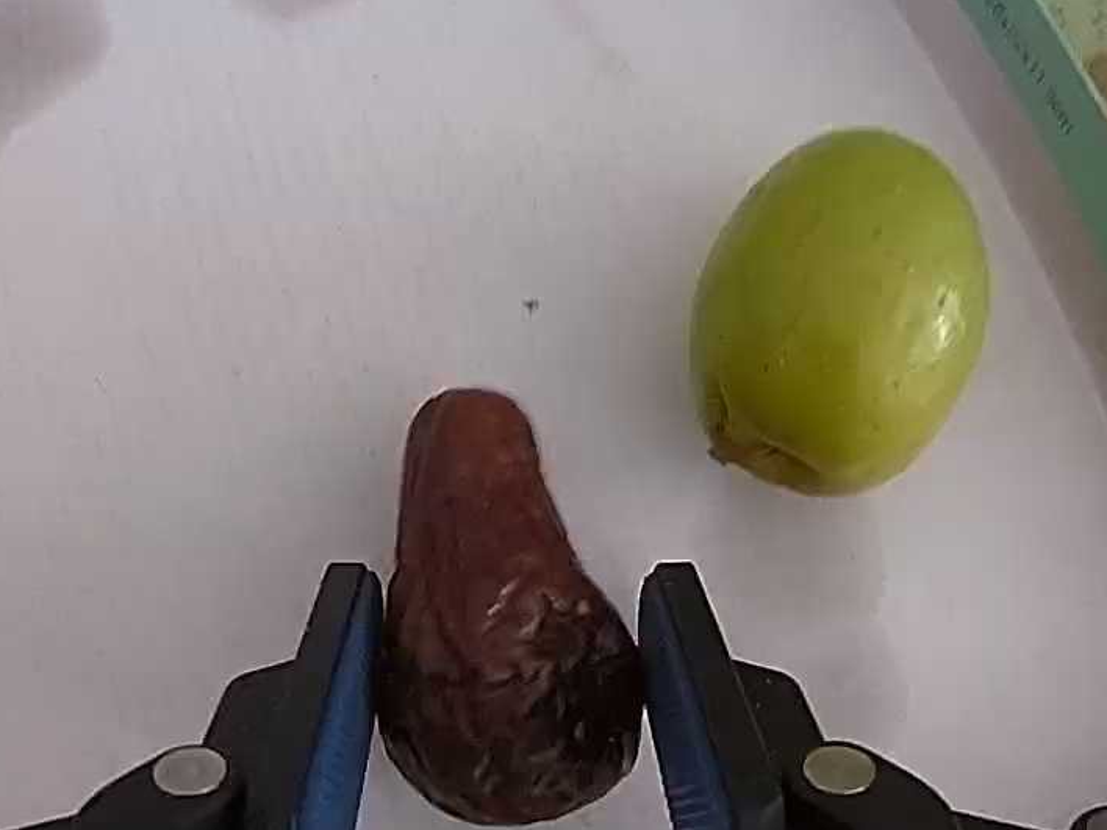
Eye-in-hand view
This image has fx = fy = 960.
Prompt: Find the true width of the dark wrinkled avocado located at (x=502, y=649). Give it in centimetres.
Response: approximately 2.8 centimetres

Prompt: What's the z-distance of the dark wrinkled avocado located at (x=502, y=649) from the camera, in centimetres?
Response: approximately 10.1 centimetres

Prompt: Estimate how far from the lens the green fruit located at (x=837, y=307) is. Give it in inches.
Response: approximately 4.2 inches

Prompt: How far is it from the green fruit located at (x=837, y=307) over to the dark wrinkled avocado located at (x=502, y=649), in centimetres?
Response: approximately 5.4 centimetres

